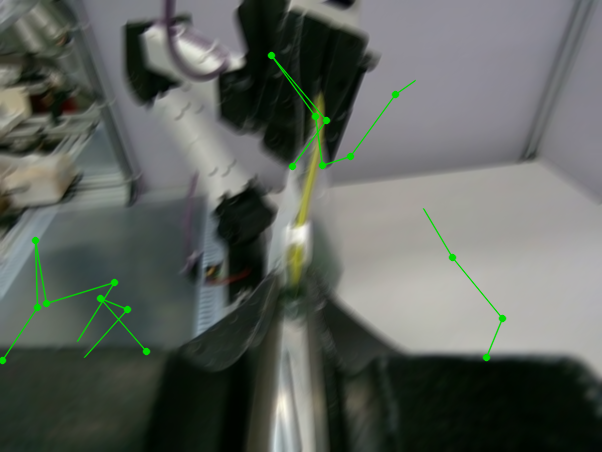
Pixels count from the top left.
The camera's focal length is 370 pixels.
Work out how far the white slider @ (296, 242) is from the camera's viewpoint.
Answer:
162 mm
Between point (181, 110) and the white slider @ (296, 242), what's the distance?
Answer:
475 mm
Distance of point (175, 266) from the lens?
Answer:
677 mm
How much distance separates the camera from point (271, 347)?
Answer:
97 mm
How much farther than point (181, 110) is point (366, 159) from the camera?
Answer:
374 mm
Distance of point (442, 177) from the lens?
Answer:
880 mm
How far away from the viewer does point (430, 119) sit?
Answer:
891 mm
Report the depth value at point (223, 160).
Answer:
574 mm
